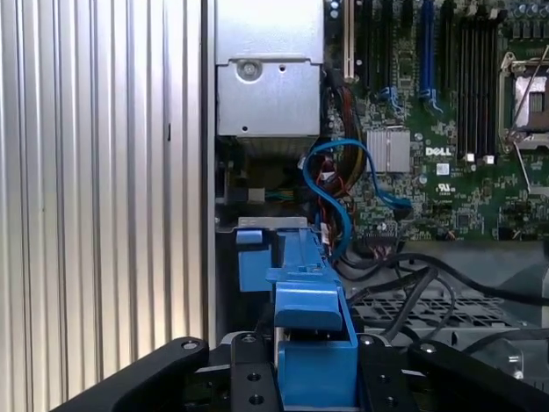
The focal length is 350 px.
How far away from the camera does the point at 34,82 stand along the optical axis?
365 millimetres

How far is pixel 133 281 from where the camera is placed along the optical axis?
37.0 cm

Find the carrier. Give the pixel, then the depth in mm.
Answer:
(312, 348), 106 mm

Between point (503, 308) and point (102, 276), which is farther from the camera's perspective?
point (102, 276)

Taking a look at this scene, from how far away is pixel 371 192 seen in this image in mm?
360

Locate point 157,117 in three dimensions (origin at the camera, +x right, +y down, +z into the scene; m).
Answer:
(-0.124, -0.094, 0.370)

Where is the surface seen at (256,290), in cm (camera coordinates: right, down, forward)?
(-1.2, 5.4, 22.3)

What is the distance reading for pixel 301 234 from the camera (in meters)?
0.212

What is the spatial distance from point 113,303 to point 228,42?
0.971 feet

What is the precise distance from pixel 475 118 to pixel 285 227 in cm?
26.2

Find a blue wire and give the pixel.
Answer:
(344, 224)

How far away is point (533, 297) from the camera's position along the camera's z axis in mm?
290

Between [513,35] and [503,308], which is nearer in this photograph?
[503,308]

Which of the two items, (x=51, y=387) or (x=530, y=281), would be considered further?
(x=51, y=387)

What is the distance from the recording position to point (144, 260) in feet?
1.212

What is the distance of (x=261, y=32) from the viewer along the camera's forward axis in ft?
0.684

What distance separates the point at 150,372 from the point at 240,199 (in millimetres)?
155

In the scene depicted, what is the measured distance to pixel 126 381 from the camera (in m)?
0.091

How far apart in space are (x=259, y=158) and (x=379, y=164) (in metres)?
0.123
